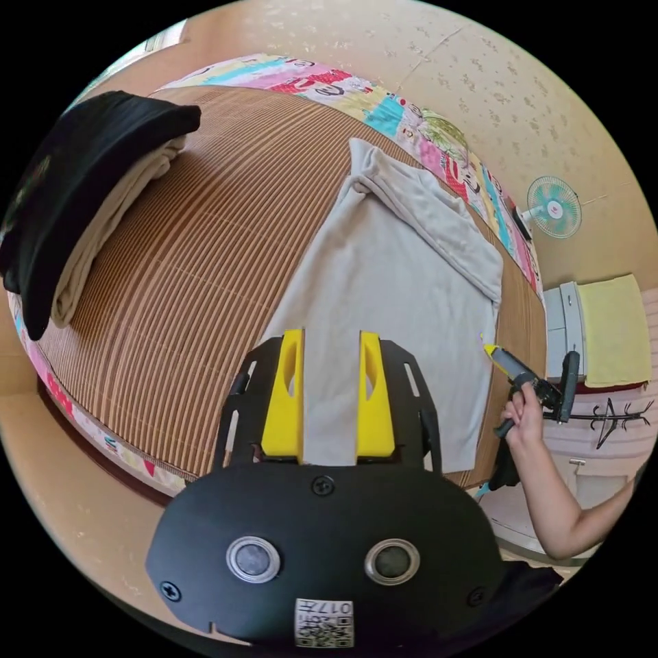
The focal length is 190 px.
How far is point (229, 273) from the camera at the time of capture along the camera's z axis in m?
0.22

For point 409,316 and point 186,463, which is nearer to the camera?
point 186,463

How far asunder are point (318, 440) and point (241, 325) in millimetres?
181

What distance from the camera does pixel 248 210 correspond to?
9.37 inches

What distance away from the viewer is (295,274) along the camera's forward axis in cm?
25.3

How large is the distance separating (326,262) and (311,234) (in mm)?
52

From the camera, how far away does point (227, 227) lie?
0.740 ft

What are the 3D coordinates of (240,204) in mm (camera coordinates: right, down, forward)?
(-141, -198, 234)

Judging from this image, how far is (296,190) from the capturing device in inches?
10.50

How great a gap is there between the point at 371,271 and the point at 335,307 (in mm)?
91

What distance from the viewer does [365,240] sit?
0.991 ft

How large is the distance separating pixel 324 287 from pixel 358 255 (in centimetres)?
8.6

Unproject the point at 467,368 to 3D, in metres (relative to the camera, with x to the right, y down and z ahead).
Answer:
(0.294, 0.074, 0.354)

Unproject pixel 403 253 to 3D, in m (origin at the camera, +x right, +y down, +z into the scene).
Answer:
(0.133, -0.152, 0.330)

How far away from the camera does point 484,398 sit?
1.198ft

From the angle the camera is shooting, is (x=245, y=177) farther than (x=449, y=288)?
No

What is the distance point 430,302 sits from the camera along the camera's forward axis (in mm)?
336

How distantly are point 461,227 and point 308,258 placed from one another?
44.9 centimetres

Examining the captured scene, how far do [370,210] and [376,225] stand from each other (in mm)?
35

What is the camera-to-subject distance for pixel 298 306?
25.0 cm
